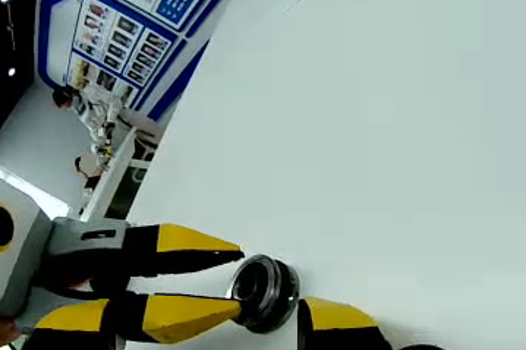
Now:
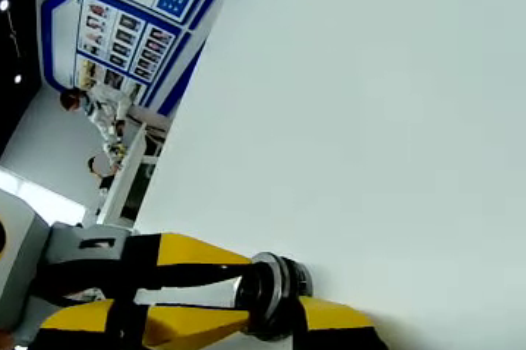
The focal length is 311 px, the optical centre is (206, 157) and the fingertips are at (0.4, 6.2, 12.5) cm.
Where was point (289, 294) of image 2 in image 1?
[280, 292]
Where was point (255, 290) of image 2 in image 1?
[250, 287]
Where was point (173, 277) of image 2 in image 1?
[170, 264]
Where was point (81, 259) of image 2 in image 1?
[83, 250]
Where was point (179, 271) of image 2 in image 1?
[176, 258]
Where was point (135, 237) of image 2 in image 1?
[134, 229]
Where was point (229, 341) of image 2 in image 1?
[221, 329]
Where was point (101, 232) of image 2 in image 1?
[102, 224]
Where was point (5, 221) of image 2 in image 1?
[13, 214]
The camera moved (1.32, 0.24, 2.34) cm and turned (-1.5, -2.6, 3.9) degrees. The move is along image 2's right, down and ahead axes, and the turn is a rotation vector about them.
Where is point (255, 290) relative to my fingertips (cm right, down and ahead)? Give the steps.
In image 1: (250, 287)
Lens distortion: too large to triangulate
Depth by eye ≈ 13.0 cm
Right of the camera ≈ 2.2 cm
Down from the camera ≈ 6.0 cm
From the fingertips = (right, down, depth) − fingertips = (2.2, 6.0, 13.0) − (0.4, 6.2, 12.5) = (1.8, -0.2, 0.5) cm
Would the fingertips close on that exact spot? yes
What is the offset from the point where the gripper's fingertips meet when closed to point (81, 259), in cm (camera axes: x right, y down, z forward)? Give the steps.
In image 1: (83, 250)
Lens distortion: too large to triangulate
Depth by eye ≈ 15.6 cm
Right of the camera ≈ -7.0 cm
Down from the camera ≈ 5.7 cm
From the fingertips = (right, down, depth) − fingertips = (-7.0, 5.7, 15.6) − (0.4, 6.2, 12.5) = (-7.4, -0.5, 3.1) cm
Would the fingertips close on that exact spot? no
